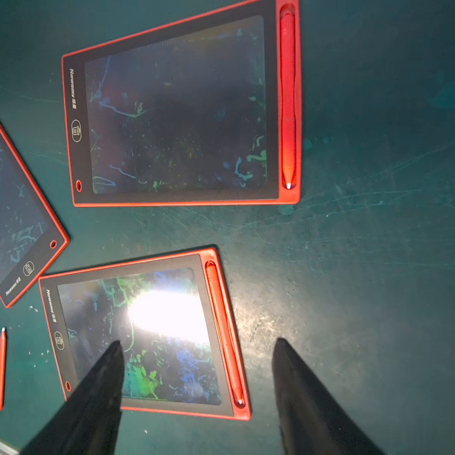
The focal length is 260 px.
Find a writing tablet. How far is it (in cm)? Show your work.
Pixel: (155, 304)
Endpoints: (130, 262), (155, 411)
Apparent size = √((155 - 130)² + (411 - 262)²) = 151 px
Actual size ≈ 14.7 cm
Distance = focal length · actual size / apparent size = 260 · 14.7 / 151 = 25.3 cm
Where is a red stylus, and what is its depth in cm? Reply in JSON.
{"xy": [3, 340], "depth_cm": 33.7}
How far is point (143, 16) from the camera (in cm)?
22.7
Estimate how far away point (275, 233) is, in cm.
20.4
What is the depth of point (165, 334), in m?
0.248
